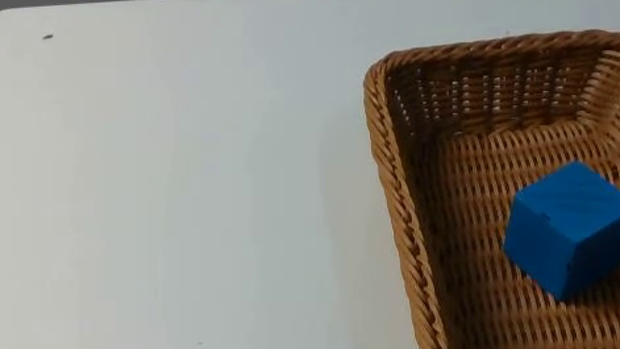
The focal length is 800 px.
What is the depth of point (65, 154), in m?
0.629
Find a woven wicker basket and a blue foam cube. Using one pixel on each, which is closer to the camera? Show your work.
Woven wicker basket: at (470, 120), depth ≈ 59.0 cm
Blue foam cube: at (569, 228), depth ≈ 45.1 cm
Comparison: 45.1 < 59.0
Closer to the camera: blue foam cube
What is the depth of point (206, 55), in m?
0.704
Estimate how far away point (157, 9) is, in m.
0.761
